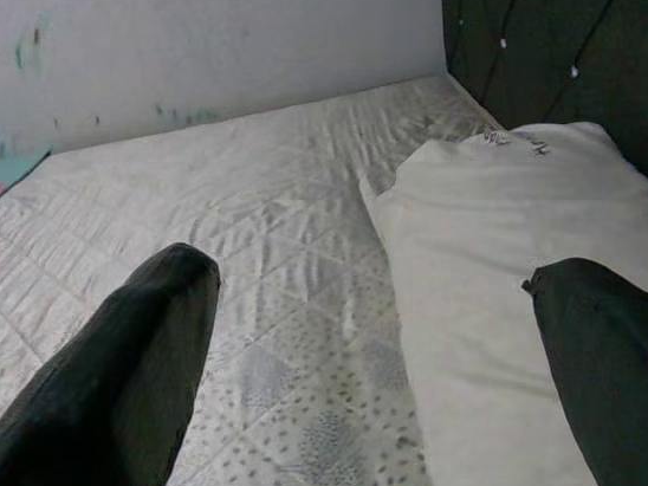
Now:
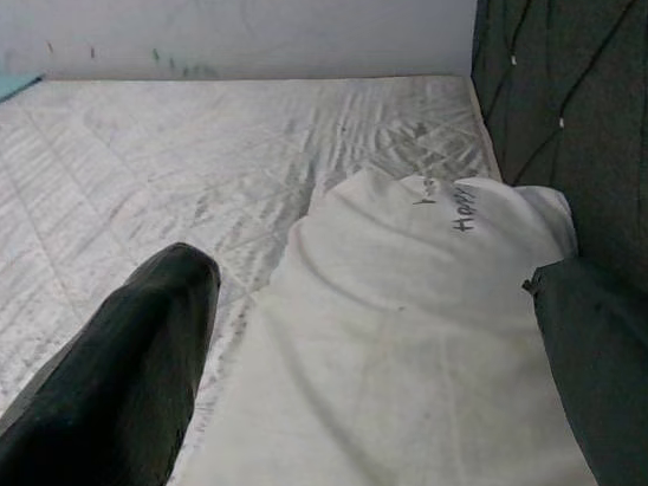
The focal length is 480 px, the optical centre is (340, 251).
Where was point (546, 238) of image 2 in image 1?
[603, 149]
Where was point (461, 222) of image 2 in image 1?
[539, 150]
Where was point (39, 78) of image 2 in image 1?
[48, 153]
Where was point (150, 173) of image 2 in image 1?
[205, 202]
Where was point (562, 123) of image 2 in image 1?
[575, 73]
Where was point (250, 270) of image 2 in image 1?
[341, 250]
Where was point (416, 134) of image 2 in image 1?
[425, 124]
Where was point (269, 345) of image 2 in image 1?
[438, 260]
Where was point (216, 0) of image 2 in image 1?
[211, 50]
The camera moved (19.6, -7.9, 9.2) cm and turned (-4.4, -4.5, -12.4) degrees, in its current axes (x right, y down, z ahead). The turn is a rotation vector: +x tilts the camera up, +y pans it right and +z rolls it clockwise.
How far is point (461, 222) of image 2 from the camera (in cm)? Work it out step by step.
Match in image 1: (539, 150)
Lens distortion: small
Without the rotation = (539, 150) rotated by (4.4, 4.5, 12.4) degrees = (611, 159)
Parallax in x = 611 - 461 = 150 px
Pixels from centre = 611 - 340 = 271 px
Depth = (focal length · move right - pixels from centre · move ahead) / parallax = (480 · 19.6 - 271 · 9.2) / 150 = (9408 - 2493.2) / 150 = 6914.8 / 150 = 46.1 cm
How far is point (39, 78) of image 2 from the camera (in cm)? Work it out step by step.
Match in image 1: (48, 153)
Lens distortion: small
Without the rotation = (48, 153) rotated by (4.4, 4.5, 12.4) degrees = (122, 63)
Parallax in x = 122 - 39 = 83 px
Pixels from centre = 122 - 340 = -218 px
Depth = (focal length · move right - pixels from centre · move ahead) / parallax = (480 · 19.6 - (-218) · 9.2) / 83 = (9408 - (-2005.6)) / 83 = 11413.6 / 83 = 137.5 cm
